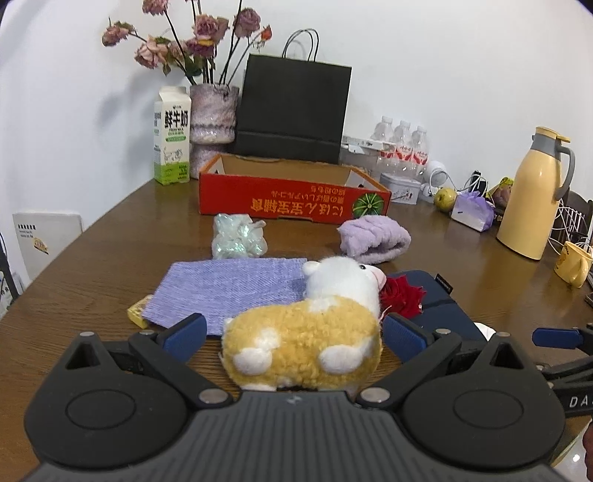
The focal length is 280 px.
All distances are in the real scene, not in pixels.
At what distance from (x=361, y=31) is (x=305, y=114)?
13.52 inches

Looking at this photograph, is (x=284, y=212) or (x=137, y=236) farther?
(x=284, y=212)

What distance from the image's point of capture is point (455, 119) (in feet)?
2.415

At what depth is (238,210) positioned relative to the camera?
0.439 m

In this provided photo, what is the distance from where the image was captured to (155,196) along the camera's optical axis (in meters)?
0.507

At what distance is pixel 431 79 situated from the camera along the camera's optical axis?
2.211ft

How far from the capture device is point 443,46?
61.9 centimetres

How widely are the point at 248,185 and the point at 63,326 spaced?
32.6cm

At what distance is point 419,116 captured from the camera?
2.395 feet

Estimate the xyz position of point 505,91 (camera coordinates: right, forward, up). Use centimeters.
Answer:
(78.4, 68.2, 57.6)

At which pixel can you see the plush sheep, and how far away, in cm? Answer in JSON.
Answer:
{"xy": [307, 326], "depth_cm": 15.2}

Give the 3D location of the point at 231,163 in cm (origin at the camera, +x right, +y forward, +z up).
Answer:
(-14.9, 61.4, 19.3)

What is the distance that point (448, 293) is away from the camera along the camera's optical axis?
255 mm

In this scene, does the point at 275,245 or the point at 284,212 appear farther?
the point at 284,212

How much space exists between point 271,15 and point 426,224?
682mm

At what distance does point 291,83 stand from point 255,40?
147 mm

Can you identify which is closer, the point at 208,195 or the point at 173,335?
the point at 173,335

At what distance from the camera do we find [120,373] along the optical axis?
59mm
